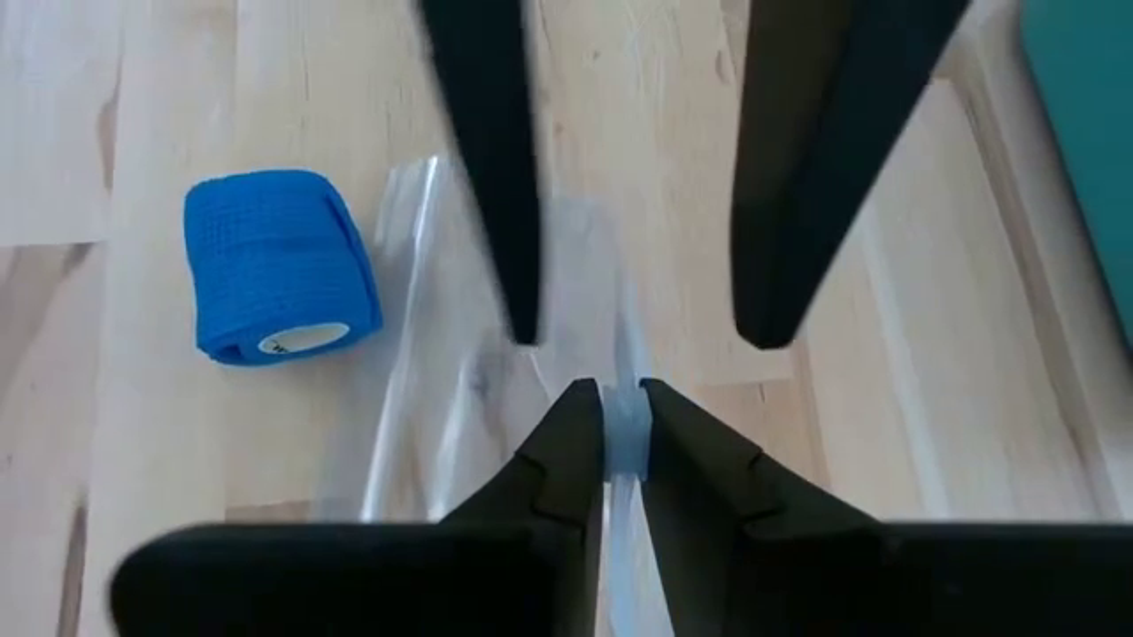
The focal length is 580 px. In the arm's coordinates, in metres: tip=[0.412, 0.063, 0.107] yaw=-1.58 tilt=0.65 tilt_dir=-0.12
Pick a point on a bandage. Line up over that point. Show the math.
Bandage: pixel (280, 266)
Spot straight below the gripper: (569, 449)
Offset right in the picture ≈ -0.092 m
Offset up in the picture ≈ 0.050 m
Picture right, in the arm's axes = (cos(yaw), sin(yaw)) = (cos(-1.58), sin(-1.58)) = (-0.009, -1.000)
Picture up, in the arm's axes = (-sin(yaw), cos(yaw)) = (1.000, -0.009)
Move = offset right · picture right + offset up · picture up = -0.092 · (-0.009, -1.000) + 0.050 · (1.000, -0.009) = (0.051, 0.092) m
New position = tip + move = (0.412, 0.063) + (0.051, 0.092) = (0.463, 0.155) m
Distance to move = √(0.051² + 0.092²) = 0.105 m
Lined up before the move (within 0.02 m)? 0.105 ≥ 0.02, so no
